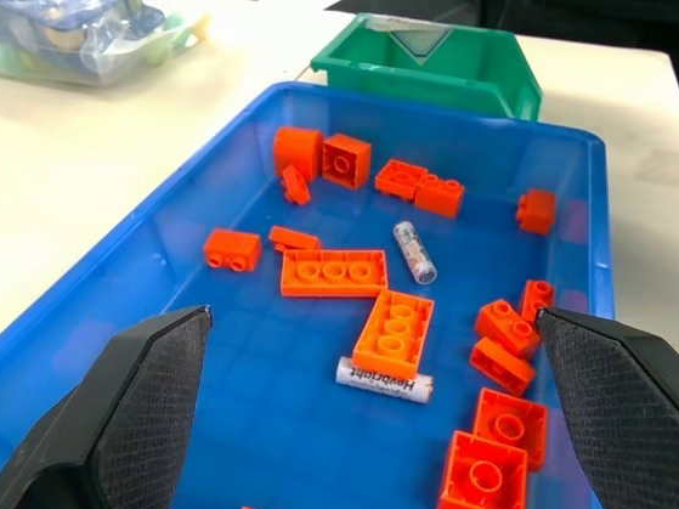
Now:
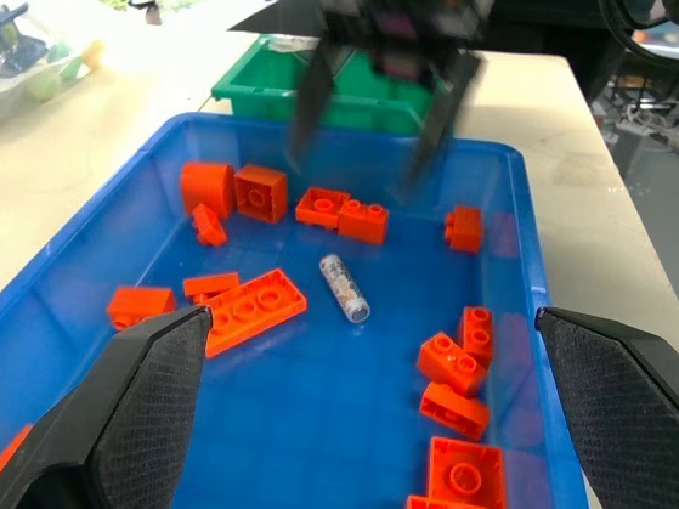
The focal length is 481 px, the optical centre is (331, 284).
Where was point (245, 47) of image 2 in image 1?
[345, 24]
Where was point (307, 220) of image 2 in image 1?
[386, 189]
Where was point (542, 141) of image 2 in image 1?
[630, 136]
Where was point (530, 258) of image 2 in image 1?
[598, 243]
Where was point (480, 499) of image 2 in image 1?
[521, 445]
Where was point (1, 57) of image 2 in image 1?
[128, 23]
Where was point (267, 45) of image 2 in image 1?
[365, 23]
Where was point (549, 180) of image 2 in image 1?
[632, 174]
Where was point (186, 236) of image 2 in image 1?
[275, 192]
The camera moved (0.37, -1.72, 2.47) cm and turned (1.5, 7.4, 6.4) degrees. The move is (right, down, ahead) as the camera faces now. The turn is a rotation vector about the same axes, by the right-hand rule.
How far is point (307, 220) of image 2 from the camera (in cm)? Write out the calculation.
Match in image 1: (386, 189)
Lens distortion: small
With the camera's turn undone = (386, 189) rotated by (-1.5, -7.4, -6.4) degrees = (314, 200)
Shift in y = 200 − 220 = -20 px
Pixels from centre = 200 − 284 = -84 px
Depth = (focal length × move down − pixels from centre × move ahead) ÷ shift = (481 × (-1.72) − (-84) × 2.47) ÷ (-20) = (-827.32 − (-207.48)) ÷ (-20) = -619.84 ÷ (-20) = 31.0 cm
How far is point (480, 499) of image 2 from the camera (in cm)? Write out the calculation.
Match in image 1: (521, 445)
Lens distortion: small
With the camera's turn undone = (521, 445) rotated by (-1.5, -7.4, -6.4) degrees = (470, 434)
Shift in y = 434 − 499 = -65 px
Pixels from centre = 434 − 284 = 150 px
Depth = (focal length × move down − pixels from centre × move ahead) ÷ shift = (481 × (-1.72) − 150 × 2.47) ÷ (-65) = (-827.32 − 370.5) ÷ (-65) = -1197.82 ÷ (-65) = 18.4 cm
